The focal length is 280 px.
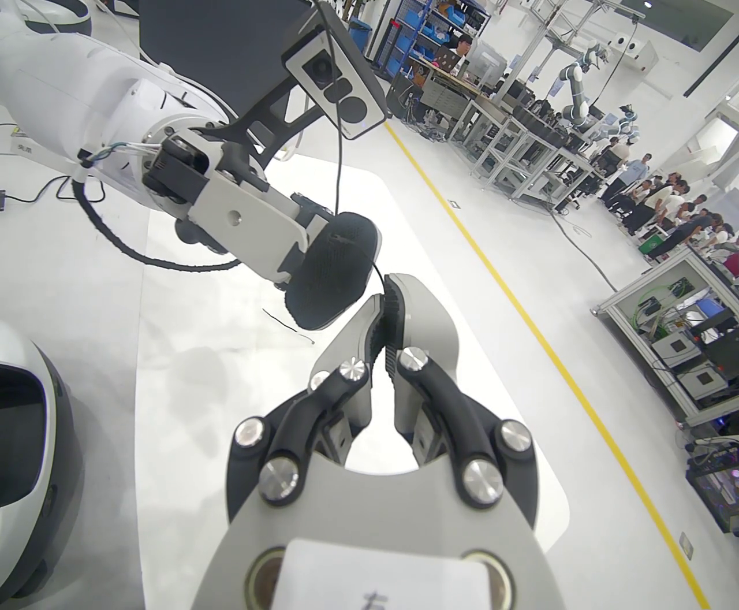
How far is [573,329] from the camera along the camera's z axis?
7.984 ft

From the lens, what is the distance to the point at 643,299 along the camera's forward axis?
8.132 feet

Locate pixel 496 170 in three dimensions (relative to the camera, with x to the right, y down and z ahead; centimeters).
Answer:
(166.3, -161.7, 370.3)

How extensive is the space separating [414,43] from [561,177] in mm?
3477

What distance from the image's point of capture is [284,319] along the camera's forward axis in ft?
1.49

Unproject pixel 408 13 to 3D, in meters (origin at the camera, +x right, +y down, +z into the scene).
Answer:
(0.595, -4.990, 4.687)

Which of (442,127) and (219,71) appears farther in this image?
(442,127)

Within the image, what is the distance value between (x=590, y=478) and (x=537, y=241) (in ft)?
9.18

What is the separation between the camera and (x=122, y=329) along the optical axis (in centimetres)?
90.6

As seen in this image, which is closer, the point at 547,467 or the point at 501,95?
the point at 547,467

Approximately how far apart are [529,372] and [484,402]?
1.54 m

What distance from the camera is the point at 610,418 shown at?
6.089ft

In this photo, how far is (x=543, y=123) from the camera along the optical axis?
10.310 ft

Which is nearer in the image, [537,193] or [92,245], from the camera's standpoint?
[92,245]

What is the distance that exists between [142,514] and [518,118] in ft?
14.23

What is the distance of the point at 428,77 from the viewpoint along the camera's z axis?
13.560 ft

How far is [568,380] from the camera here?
6.347 feet

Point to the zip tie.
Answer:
(337, 173)
